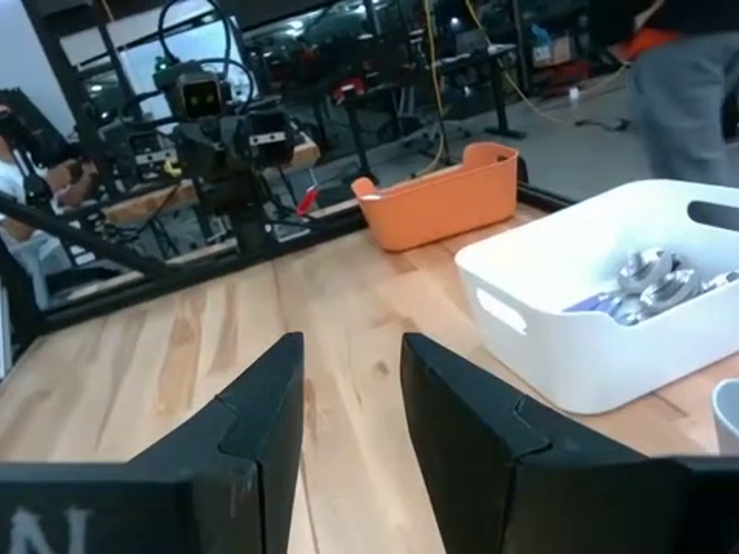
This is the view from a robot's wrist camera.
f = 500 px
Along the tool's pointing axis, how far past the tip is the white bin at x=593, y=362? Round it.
Roughly 15cm.

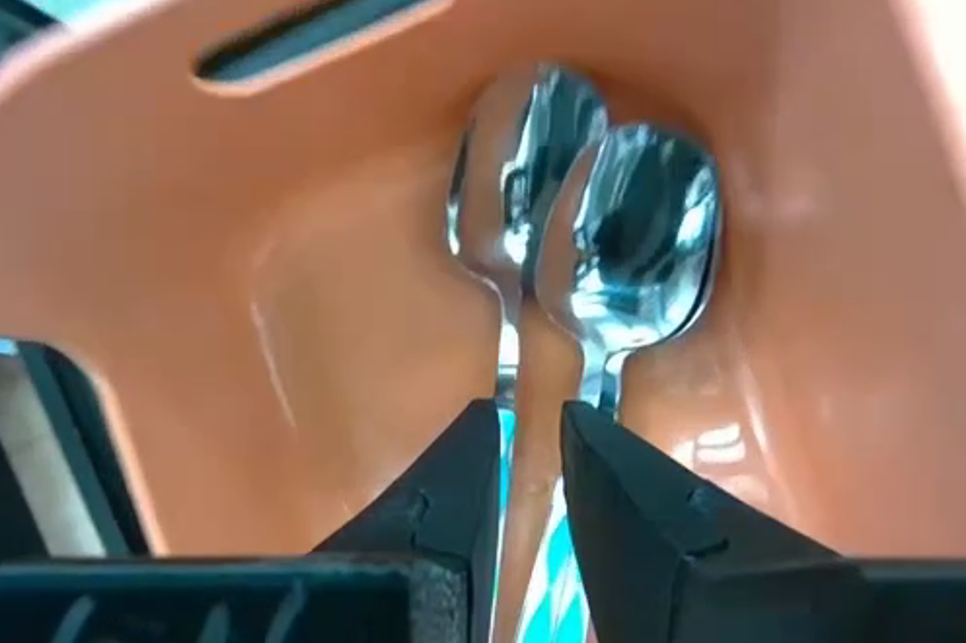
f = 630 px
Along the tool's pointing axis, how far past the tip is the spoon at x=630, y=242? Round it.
Roughly 3cm.

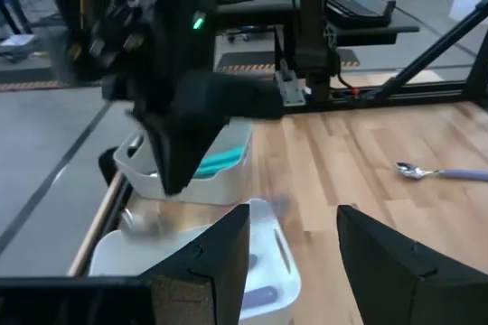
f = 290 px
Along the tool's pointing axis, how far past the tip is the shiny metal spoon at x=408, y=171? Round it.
Roughly 35cm.

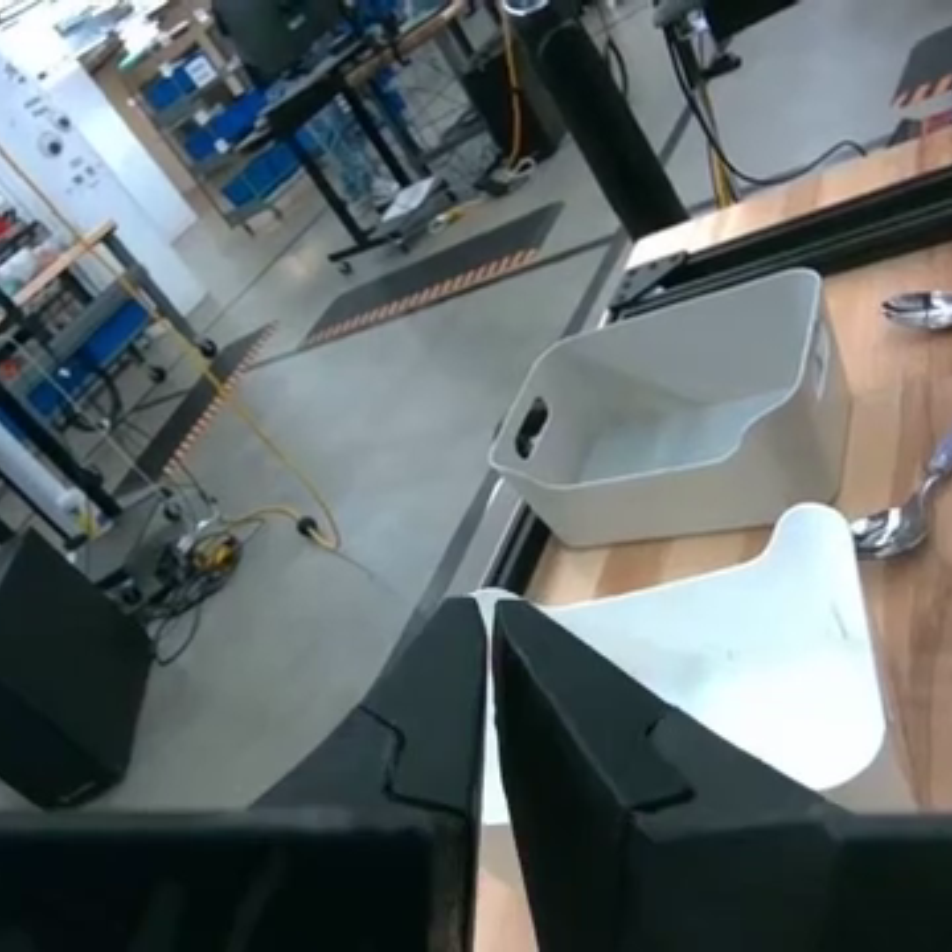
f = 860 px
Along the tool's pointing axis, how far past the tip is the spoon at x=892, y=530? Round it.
Roughly 29cm.

